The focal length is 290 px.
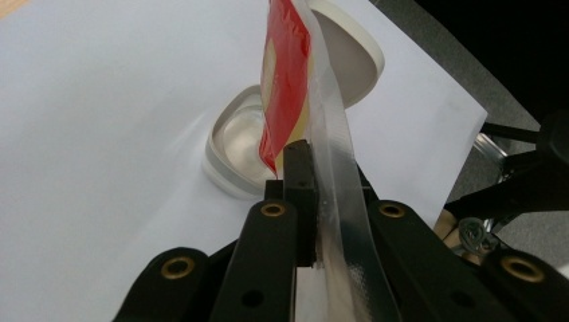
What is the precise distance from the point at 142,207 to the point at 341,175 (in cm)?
25.4

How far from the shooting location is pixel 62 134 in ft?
0.884

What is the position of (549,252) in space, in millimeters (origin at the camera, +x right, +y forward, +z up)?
(1223, 1337, -424)

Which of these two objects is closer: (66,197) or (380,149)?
(66,197)

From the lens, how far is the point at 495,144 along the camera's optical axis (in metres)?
1.397

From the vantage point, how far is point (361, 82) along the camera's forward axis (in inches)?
7.61

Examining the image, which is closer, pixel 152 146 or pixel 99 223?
pixel 99 223

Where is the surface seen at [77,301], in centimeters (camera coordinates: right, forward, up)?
(-17.8, 24.7, -12.0)

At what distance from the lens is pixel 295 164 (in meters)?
0.096

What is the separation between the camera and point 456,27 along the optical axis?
1.222m

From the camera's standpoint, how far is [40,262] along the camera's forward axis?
0.245 meters

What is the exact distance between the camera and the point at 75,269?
252mm

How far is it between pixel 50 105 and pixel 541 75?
1.541m

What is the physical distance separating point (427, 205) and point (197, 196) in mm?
290

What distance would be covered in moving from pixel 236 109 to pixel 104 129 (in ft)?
0.473

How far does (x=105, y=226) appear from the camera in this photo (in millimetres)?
265

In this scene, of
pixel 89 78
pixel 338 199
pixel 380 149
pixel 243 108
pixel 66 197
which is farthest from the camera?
pixel 380 149
